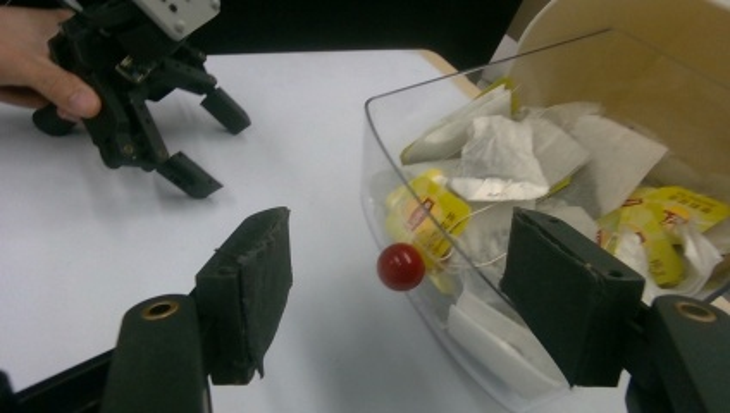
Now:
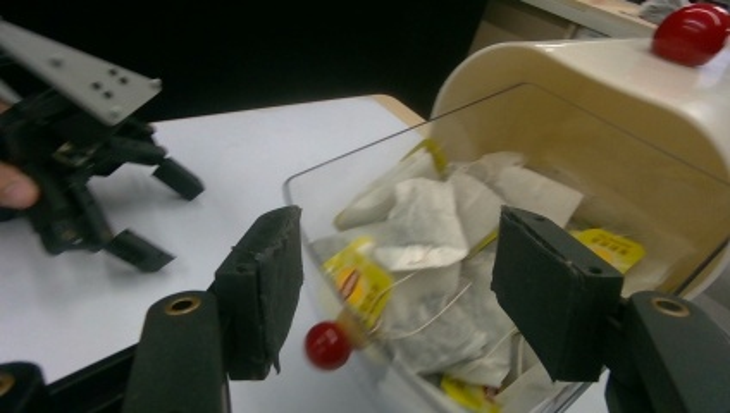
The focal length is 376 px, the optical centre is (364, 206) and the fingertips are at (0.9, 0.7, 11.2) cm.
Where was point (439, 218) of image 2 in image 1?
[518, 156]
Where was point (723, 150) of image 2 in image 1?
out of view
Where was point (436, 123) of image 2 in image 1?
[516, 61]
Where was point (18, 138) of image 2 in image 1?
[83, 47]
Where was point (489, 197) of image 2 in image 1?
[566, 142]
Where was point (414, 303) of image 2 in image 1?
[486, 237]
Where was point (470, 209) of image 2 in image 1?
[545, 153]
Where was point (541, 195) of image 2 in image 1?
[620, 146]
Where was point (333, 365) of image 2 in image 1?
[405, 286]
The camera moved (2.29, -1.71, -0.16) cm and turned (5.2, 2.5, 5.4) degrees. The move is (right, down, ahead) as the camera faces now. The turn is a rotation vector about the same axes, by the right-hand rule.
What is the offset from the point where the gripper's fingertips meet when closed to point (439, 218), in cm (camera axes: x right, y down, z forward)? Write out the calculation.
Same point in image 1: (518, 156)
Lens distortion: small
With the camera's turn undone = (518, 156) rotated by (-5.2, -2.5, -5.4) degrees = (494, 178)
Disparity in x = 494 − 439 = 55 px
Pixels from centre = 494 − 364 = 130 px
Depth = (focal length × move right − pixels from centre × move ahead) ÷ disparity = (376 × 2.29 − 130 × (-0.16)) ÷ 55 = (861.04 − (-20.8)) ÷ 55 = 881.84 ÷ 55 = 16.0 cm
Right of the camera = (x − centre x) × depth ÷ focal length = (439 − 364) × 16.0 ÷ 376 = 3.2 cm
Down from the camera = (y − centre y) × depth ÷ focal length = (218 − 206) × 16.0 ÷ 376 = 0.5 cm
Offset = (right, down, depth) − fingertips = (3.2, 0.5, 16.0) − (0.9, 0.7, 11.2) = (2.3, -0.2, 4.8) cm
Would the fingertips close on that exact spot? no
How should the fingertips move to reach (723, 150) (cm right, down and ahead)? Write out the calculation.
Same point in image 1: out of view, so can't triangulate
Depth by eye ≈ 10.6 cm
Right of the camera = (x − centre x) × depth ÷ focal length = (723 − 364) × 10.6 ÷ 376 = 10.1 cm
Down from the camera = (y − centre y) × depth ÷ focal length = (150 − 206) × 10.6 ÷ 376 = -1.6 cm
Offset = (right, down, depth) − fingertips = (10.1, -1.6, 10.6) − (0.9, 0.7, 11.2) = (9.2, -2.3, -0.6) cm
Would the fingertips close on that exact spot? no
